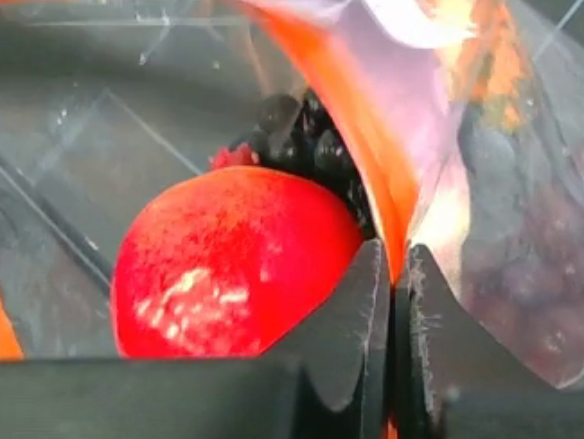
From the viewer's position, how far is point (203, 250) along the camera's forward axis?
180 mm

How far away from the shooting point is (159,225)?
7.58 inches

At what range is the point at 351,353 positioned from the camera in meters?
0.09

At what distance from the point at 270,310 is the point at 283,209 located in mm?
26

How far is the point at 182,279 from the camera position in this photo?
0.18 metres

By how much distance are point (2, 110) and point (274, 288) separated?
1.239 feet

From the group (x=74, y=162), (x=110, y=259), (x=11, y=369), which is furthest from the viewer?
(x=74, y=162)

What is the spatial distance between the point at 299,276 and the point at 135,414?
140 millimetres

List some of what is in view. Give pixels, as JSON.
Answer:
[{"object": "pineapple", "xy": [480, 45]}]

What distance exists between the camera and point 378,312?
0.10 m

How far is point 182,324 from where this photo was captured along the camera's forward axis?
0.18 metres

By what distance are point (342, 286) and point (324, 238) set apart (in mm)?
65

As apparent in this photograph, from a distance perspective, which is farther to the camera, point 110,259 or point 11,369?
point 110,259

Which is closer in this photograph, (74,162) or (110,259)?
(110,259)

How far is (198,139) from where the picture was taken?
16.70 inches

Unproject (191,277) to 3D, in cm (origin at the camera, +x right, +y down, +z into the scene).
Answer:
(-2.4, 1.4, 17.9)

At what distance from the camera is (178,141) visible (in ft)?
1.41

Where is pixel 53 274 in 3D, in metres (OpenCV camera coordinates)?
(-0.135, 0.031, 0.434)
